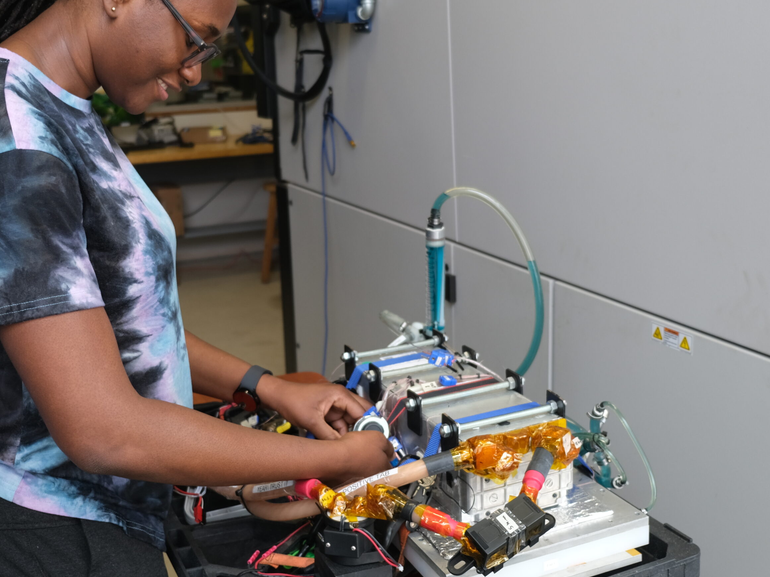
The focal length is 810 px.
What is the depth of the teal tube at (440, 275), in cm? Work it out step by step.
Opposite edges: (450, 188), (523, 375)
Real span ≈ 31.0 cm
Apparent span = √((523 - 450)² + (375 - 188)²) = 201 px
Depth = focal length × real span / apparent span = 810 × 31.0 / 201 = 124.9 cm
